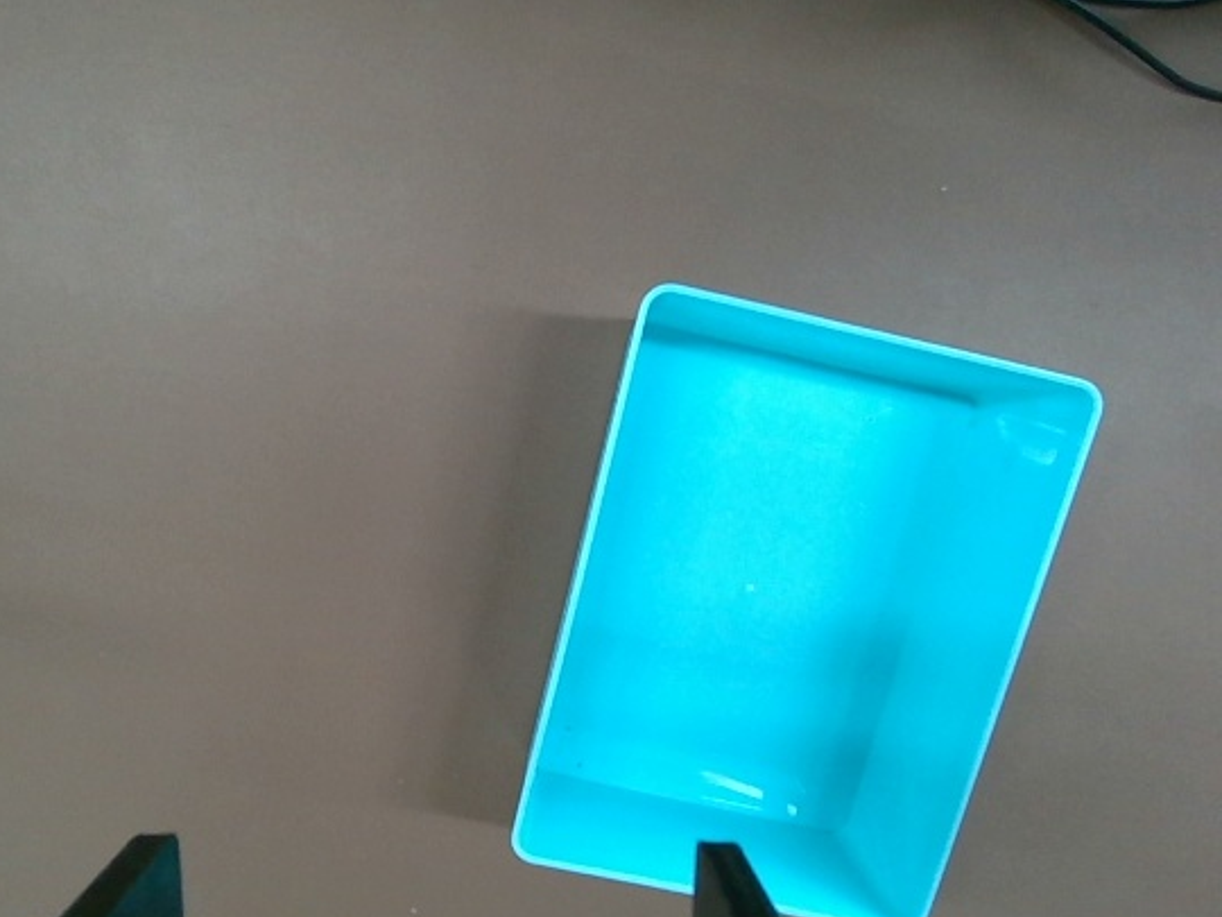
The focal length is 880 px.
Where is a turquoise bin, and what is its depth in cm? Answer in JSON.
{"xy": [827, 515], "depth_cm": 55.2}
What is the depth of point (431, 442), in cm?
55.2
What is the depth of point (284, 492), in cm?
56.0
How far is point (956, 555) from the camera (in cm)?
53.5
